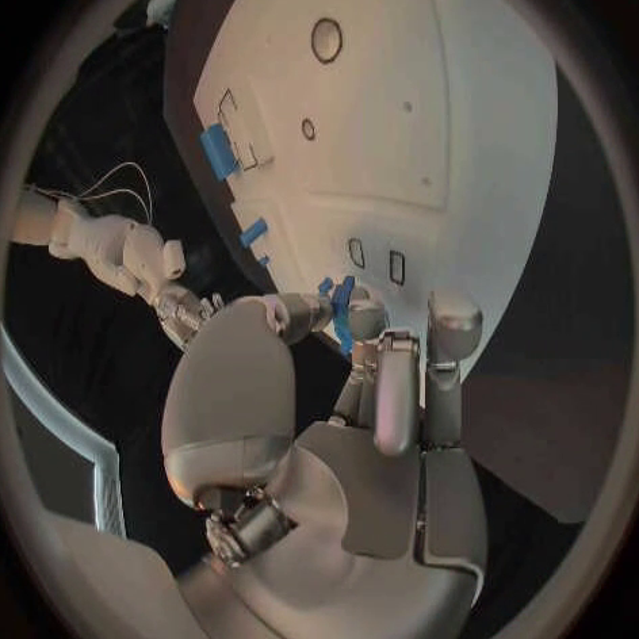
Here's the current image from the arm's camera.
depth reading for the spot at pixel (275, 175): 16.9 centimeters
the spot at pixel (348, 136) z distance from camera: 8.9 centimeters
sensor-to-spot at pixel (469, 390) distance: 14.6 centimeters
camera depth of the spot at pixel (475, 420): 16.1 centimeters
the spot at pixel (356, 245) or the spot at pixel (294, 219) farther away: the spot at pixel (294, 219)
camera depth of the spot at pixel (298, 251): 22.9 centimeters
